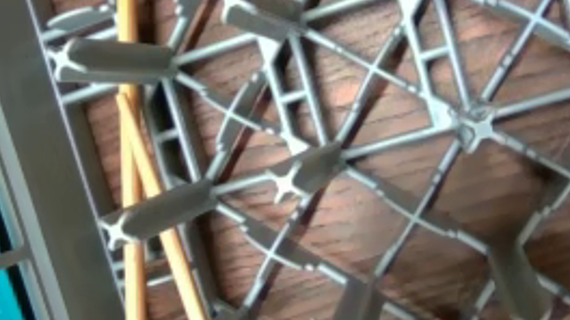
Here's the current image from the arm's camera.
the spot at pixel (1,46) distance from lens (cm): 23.8
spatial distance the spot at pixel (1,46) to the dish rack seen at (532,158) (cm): 19.0
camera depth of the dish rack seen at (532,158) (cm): 25.5
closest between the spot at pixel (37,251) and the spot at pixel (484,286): spot at pixel (37,251)
